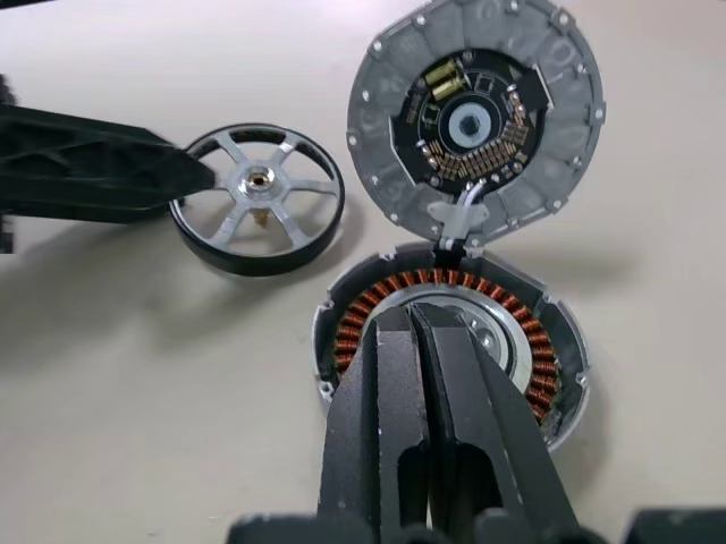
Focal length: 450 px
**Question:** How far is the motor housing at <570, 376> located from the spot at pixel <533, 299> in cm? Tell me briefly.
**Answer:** It's about 3.1 cm.

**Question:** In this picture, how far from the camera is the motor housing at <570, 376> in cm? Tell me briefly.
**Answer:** Around 15.1 cm.

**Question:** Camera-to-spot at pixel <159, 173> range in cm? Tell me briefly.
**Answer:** That's 17.2 cm.

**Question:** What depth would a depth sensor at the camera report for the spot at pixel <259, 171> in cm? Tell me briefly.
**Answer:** Roughly 21.1 cm.

